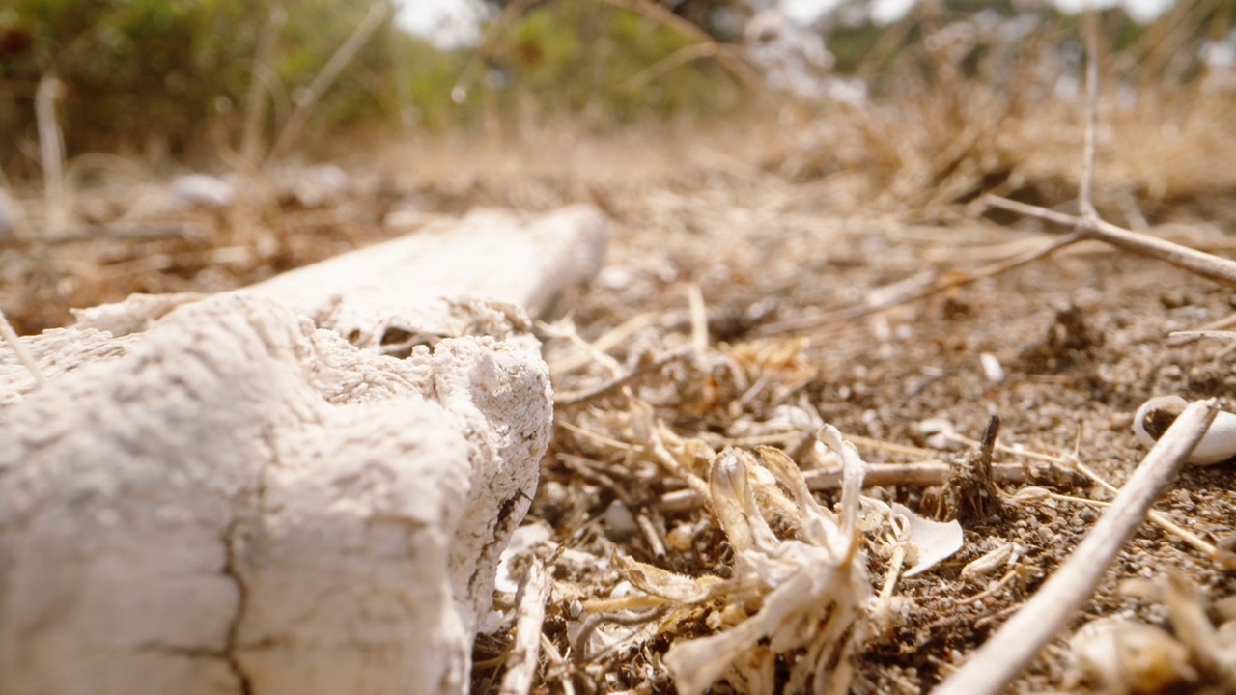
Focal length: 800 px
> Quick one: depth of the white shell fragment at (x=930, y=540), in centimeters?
14.5 centimeters
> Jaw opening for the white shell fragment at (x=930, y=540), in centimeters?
1.4 centimeters
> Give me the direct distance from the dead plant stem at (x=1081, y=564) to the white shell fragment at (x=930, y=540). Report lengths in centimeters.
3.9 centimeters
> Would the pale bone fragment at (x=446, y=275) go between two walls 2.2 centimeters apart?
No
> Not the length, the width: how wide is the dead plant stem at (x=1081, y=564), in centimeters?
0.5 centimeters
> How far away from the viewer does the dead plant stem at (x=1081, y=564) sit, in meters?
0.107 meters
